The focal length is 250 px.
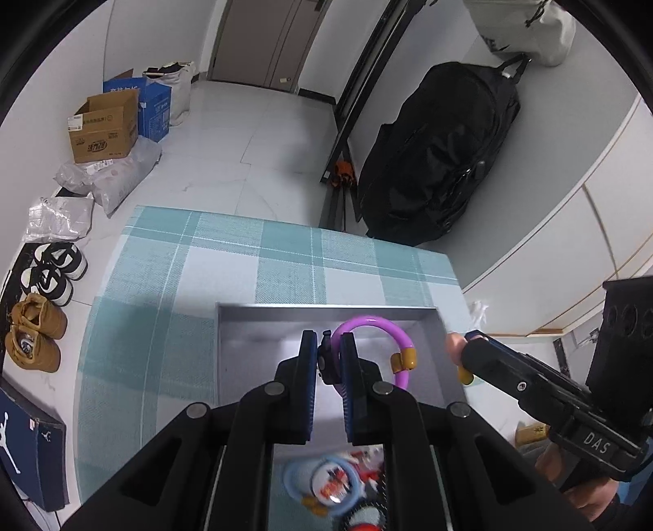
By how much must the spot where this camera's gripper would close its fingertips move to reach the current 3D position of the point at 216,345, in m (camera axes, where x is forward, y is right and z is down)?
(0.000, -0.063, 0.004)

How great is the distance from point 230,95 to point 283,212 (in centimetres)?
136.9

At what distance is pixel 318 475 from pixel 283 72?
2.459 m

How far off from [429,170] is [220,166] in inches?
35.27

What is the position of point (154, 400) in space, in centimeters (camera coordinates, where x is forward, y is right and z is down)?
(14.0, -12.9, 9.1)

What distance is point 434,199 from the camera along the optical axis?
0.419 metres

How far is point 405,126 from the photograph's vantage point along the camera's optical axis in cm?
42.8

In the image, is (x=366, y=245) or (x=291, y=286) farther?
(x=366, y=245)

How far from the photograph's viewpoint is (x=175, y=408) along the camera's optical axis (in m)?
0.145

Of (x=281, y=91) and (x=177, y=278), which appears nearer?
(x=177, y=278)

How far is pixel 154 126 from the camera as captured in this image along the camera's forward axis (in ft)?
2.565

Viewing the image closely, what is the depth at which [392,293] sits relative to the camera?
28.5cm

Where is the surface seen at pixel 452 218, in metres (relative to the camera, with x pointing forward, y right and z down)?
(0.438, 0.246, -0.117)

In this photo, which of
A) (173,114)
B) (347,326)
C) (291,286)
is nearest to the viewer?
(347,326)

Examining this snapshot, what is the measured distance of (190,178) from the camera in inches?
33.25

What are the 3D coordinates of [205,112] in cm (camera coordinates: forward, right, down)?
(117.3, -75.0, -102.7)

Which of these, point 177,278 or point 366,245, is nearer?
point 177,278

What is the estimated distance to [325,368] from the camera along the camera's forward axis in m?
0.128

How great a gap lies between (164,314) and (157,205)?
30.19 inches

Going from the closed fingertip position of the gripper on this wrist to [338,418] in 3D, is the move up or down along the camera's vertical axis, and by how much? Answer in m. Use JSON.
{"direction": "down", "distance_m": 0.078}

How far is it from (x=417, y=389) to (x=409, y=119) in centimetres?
48.0

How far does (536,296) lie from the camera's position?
0.523 metres

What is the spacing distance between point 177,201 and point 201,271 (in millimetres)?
741

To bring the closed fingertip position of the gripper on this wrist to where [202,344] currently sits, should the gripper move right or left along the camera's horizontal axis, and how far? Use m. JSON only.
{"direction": "left", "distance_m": 0.100}

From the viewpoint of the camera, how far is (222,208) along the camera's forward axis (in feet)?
2.692

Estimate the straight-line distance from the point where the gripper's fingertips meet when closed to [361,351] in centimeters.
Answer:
10.6

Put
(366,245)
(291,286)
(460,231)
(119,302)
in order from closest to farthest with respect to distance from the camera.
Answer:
1. (119,302)
2. (291,286)
3. (366,245)
4. (460,231)
